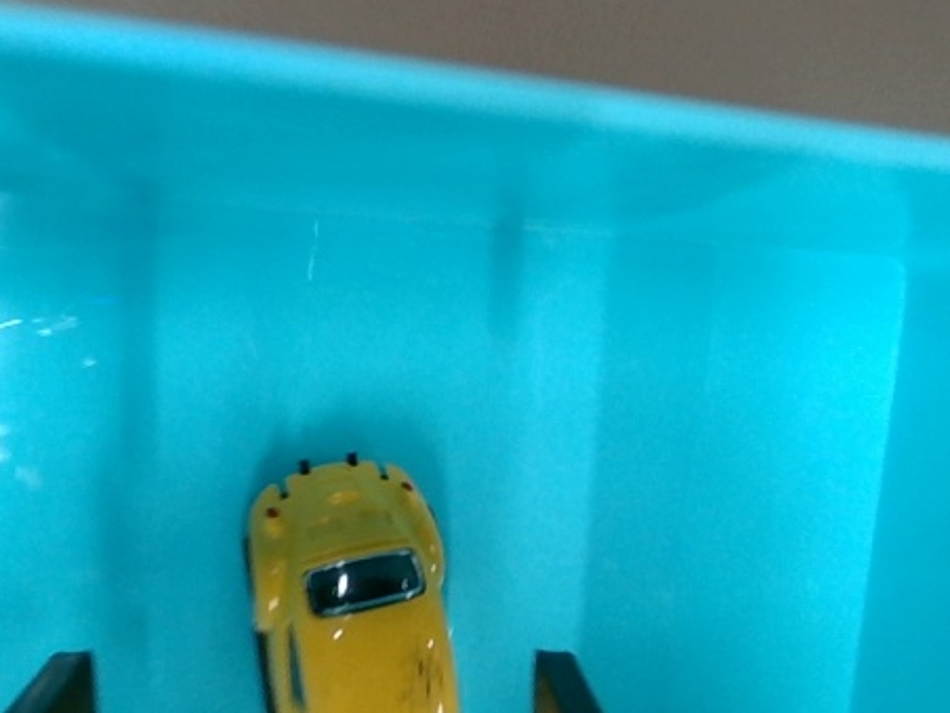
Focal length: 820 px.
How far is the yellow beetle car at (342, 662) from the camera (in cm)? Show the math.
Actual size ≈ 3.9 cm
Edge pixels: (263, 671), (451, 650)
Apparent size = √((451 - 263)² + (671 - 650)²) = 189 px
Distance = focal length × actual size / apparent size = 820 × 3.9 / 189 = 16.9 cm
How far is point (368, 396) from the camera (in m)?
0.197
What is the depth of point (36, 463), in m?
0.182
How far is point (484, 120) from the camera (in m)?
0.108
